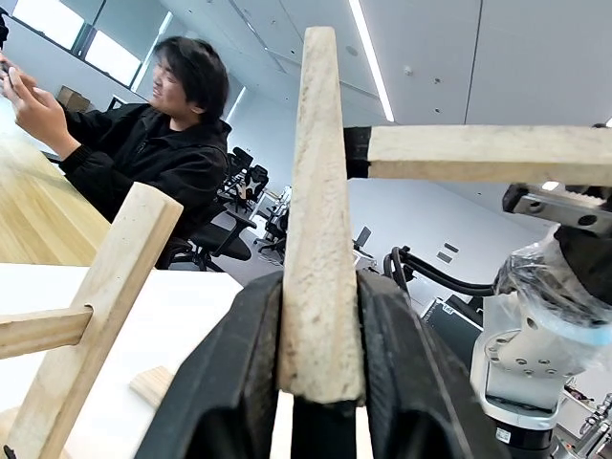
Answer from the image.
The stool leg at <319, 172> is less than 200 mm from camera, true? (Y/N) Y
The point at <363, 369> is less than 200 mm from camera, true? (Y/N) Y
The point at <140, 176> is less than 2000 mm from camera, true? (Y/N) Y
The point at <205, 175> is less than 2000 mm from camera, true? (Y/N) Y
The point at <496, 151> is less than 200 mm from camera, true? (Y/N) Y
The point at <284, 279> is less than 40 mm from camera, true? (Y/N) N
